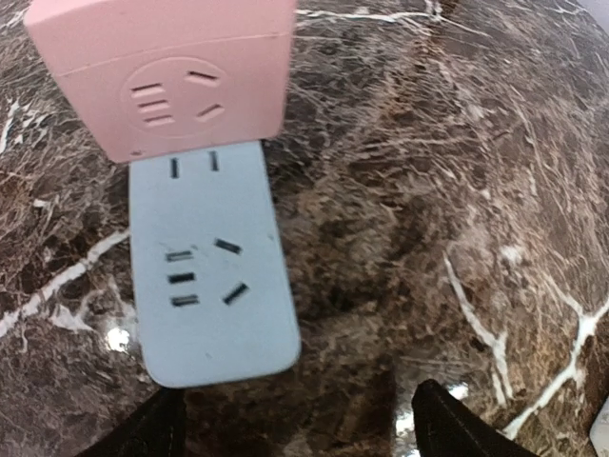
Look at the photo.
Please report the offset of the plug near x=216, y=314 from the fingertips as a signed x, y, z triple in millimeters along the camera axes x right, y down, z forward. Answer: (-24, -31, -8)
